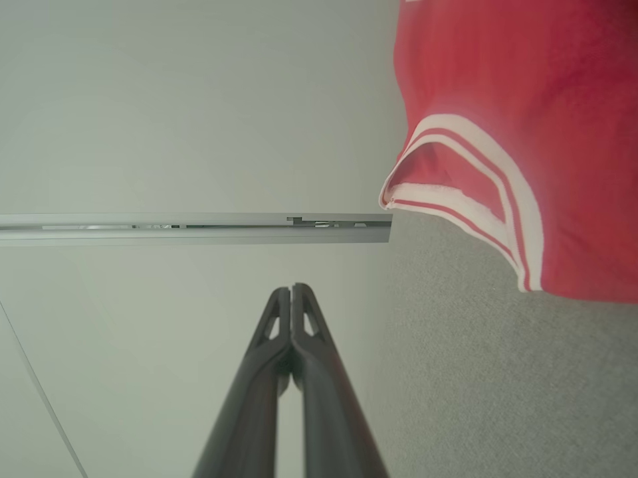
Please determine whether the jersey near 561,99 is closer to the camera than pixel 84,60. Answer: yes
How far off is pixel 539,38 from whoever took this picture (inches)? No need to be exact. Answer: 6 inches
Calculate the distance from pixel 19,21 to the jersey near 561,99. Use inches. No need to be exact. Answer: 35 inches
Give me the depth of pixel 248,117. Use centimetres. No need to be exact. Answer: 70 centimetres
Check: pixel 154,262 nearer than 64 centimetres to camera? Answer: no
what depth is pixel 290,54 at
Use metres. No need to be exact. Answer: 0.67 metres
